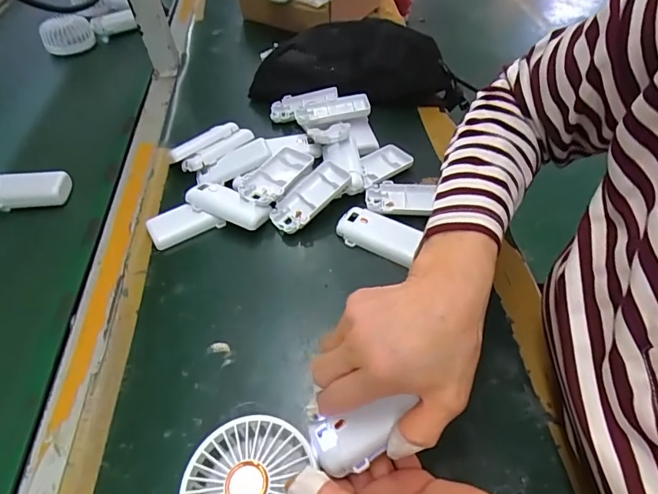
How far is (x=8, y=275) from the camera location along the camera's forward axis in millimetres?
542

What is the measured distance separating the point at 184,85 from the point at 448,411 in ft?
2.433

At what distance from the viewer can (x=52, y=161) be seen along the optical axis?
1052 millimetres

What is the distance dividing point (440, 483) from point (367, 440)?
5.2cm

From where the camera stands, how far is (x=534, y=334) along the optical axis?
0.372 meters

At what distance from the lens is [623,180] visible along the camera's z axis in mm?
267

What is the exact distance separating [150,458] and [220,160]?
1.108 feet

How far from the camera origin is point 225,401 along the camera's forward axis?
0.354 metres

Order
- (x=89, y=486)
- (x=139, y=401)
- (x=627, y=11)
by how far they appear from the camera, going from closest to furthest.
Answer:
(x=627, y=11) < (x=89, y=486) < (x=139, y=401)

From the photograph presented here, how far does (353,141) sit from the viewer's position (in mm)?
552

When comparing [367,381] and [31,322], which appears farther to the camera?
[31,322]

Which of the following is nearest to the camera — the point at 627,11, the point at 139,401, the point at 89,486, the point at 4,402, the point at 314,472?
the point at 314,472

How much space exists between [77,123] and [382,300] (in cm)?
102.0

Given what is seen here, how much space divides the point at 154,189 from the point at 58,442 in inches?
11.74

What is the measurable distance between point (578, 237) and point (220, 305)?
302 millimetres

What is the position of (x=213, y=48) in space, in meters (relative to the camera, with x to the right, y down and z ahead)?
(-0.222, -0.381, 0.841)

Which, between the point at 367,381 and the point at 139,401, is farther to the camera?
the point at 139,401

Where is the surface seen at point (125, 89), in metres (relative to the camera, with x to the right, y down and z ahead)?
(-0.469, -0.363, 1.008)

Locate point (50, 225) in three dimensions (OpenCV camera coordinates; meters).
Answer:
(-0.345, -0.026, 0.539)

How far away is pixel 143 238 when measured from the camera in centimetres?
47.4

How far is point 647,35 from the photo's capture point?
26.1 centimetres

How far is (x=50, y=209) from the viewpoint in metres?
0.534

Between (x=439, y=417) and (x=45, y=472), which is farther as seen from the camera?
(x=45, y=472)
